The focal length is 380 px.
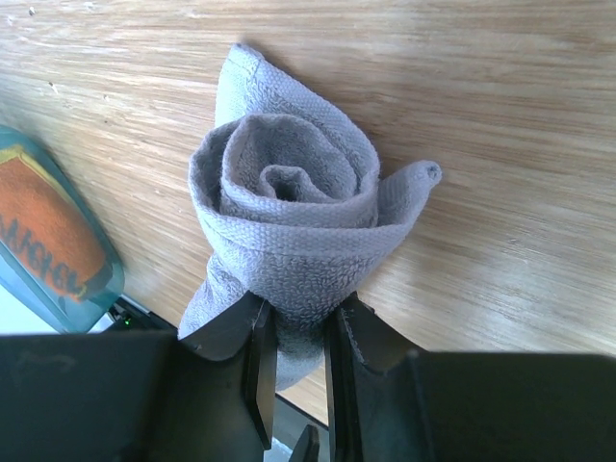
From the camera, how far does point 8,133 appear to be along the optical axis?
33.1cm

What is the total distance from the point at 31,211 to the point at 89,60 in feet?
0.580

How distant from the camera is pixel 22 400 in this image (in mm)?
31

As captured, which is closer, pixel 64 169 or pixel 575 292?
pixel 575 292

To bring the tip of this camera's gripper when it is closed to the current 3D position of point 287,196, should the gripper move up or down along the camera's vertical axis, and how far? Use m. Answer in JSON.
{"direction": "up", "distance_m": 0.029}

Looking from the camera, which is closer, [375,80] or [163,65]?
[375,80]

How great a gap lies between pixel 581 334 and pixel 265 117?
12.5 cm

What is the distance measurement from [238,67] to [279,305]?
0.288 ft

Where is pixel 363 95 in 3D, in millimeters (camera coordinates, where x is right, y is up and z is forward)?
(17, 43, 119)

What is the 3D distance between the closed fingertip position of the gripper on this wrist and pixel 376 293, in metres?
0.043

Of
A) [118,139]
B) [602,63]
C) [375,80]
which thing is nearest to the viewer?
[602,63]

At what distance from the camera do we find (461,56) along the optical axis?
9.6 cm

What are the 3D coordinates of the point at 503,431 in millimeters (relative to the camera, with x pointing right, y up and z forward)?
(15, -16, 29)

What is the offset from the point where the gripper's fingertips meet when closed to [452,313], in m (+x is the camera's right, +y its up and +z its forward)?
(0.061, -0.015, 0.002)

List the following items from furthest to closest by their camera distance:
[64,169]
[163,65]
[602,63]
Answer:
[64,169]
[163,65]
[602,63]

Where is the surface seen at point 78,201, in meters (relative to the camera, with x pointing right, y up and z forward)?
(-0.217, 0.027, 0.351)

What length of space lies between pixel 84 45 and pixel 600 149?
0.232 m

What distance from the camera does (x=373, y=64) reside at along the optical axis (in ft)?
0.365

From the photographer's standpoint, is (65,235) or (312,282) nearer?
(312,282)

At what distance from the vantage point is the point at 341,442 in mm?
77

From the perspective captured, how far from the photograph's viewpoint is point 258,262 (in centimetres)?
10.0

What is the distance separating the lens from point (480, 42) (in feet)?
0.302

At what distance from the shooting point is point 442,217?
0.420ft

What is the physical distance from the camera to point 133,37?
169 millimetres

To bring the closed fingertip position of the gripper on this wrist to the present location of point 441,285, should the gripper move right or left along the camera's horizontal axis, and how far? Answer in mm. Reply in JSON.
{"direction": "right", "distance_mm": 54}

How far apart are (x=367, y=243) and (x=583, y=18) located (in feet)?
0.219

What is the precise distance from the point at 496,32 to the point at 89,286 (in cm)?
38.6
